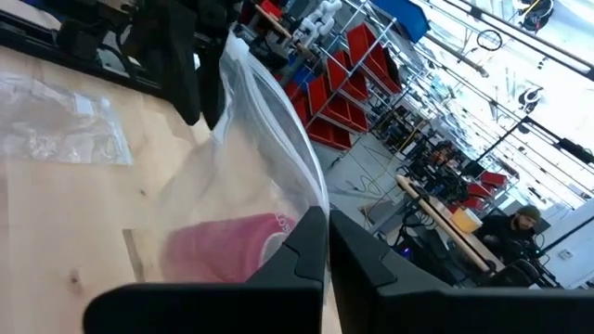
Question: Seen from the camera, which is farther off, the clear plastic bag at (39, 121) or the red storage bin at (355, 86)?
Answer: the red storage bin

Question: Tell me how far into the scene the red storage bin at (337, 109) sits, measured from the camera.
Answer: 131.4 inches

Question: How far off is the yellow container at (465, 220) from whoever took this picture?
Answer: 97.7 inches

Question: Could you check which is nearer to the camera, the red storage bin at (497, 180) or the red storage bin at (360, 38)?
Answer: the red storage bin at (360, 38)

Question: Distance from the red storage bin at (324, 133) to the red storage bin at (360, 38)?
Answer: 42.3 inches

